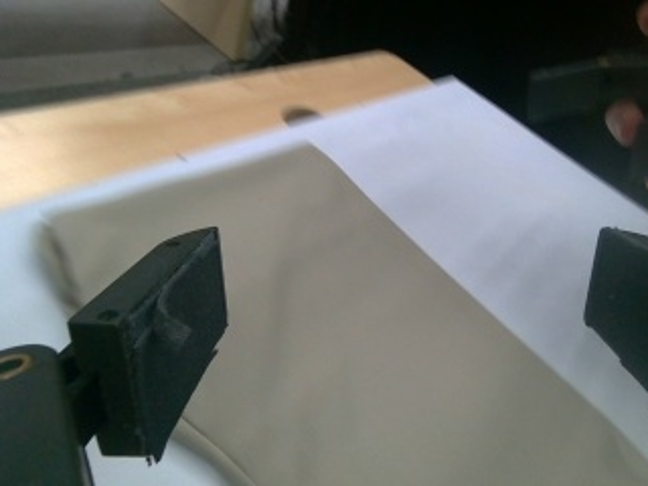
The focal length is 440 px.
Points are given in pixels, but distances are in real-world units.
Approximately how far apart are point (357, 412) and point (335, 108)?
32.7cm

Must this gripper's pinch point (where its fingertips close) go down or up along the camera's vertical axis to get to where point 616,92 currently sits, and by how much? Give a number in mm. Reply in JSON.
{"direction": "up", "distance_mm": 88}

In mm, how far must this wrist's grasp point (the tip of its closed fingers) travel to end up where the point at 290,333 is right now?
128

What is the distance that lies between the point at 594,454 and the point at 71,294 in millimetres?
279

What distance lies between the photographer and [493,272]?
1.015 ft

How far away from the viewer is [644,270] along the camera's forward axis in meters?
0.077

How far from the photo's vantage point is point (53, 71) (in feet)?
4.712

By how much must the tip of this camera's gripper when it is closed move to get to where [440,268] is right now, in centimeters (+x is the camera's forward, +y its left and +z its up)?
(18.3, -6.0, -1.1)

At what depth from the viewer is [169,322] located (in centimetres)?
7.5

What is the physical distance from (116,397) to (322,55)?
1480 millimetres

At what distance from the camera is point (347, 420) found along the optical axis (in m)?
0.203

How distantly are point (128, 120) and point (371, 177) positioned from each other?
18.8 centimetres

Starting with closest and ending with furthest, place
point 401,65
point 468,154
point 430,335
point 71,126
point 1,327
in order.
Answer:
point 1,327 < point 430,335 < point 71,126 < point 468,154 < point 401,65

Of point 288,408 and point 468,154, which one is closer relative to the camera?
point 288,408

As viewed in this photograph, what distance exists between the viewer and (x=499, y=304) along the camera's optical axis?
28.8cm

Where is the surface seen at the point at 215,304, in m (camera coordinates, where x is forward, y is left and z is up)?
(0.095, 0.023, -0.013)

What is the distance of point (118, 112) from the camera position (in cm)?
34.2

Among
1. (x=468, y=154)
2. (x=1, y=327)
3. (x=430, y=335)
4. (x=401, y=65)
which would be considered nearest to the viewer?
(x=1, y=327)

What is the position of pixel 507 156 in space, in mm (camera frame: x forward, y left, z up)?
(444, -192, 90)

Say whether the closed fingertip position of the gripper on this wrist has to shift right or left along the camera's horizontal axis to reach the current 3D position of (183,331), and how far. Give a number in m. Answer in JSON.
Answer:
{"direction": "left", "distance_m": 0.044}

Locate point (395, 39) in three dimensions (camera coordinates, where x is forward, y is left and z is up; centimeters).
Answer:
(117.0, -19.6, 55.1)

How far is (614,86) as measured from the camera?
0.730ft

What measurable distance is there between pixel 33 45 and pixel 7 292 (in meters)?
1.656

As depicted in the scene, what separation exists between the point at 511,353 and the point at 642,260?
20.1 centimetres

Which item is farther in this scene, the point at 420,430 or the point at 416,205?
the point at 416,205

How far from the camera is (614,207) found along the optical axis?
438 mm

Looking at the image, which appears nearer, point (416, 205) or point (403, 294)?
point (403, 294)
